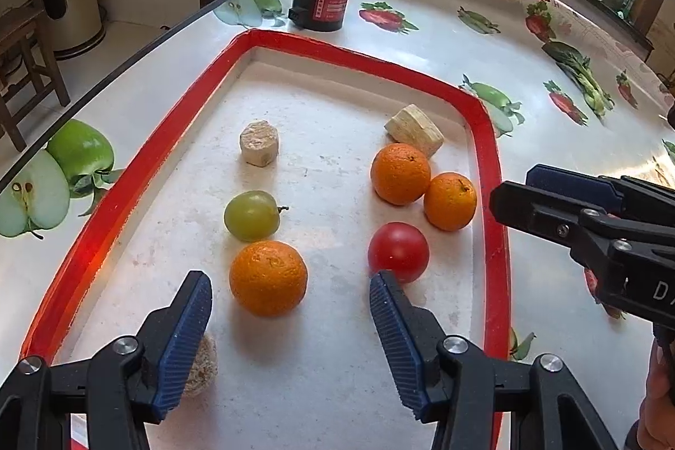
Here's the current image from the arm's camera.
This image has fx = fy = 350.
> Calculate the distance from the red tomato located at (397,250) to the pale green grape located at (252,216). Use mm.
73 millimeters.
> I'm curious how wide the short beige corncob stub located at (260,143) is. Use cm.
2.3 centimeters.
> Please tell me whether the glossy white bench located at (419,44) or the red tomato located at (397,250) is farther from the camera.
The glossy white bench.
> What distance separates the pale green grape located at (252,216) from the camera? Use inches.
6.6 inches.
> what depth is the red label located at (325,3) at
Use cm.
31.1 centimeters.
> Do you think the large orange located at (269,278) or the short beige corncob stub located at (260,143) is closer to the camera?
The large orange.
